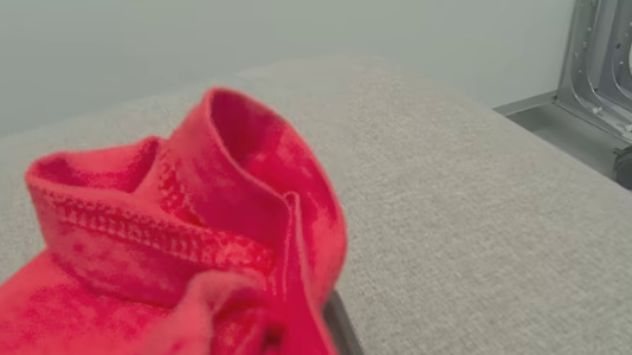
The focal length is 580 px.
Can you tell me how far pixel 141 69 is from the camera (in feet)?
2.128

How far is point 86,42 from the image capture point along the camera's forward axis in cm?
61.1

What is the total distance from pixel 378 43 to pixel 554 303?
0.600 meters

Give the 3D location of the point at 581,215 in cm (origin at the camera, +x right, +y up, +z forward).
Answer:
(10.3, -1.6, 23.7)

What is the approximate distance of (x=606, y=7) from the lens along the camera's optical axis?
0.862 metres

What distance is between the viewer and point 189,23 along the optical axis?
2.121ft

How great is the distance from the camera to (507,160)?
280 millimetres

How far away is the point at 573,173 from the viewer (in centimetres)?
26.5

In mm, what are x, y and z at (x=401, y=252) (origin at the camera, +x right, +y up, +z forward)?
(31, -28, 220)

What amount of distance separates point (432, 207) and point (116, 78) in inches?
19.49

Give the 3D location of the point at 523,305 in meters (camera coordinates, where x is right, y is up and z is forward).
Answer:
(0.068, -0.043, 0.195)

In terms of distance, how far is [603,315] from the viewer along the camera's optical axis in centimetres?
18.9

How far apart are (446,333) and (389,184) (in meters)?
0.087

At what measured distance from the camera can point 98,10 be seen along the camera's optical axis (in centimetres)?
60.1

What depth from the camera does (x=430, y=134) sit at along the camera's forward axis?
0.300 metres

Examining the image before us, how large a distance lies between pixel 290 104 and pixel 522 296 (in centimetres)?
17.5
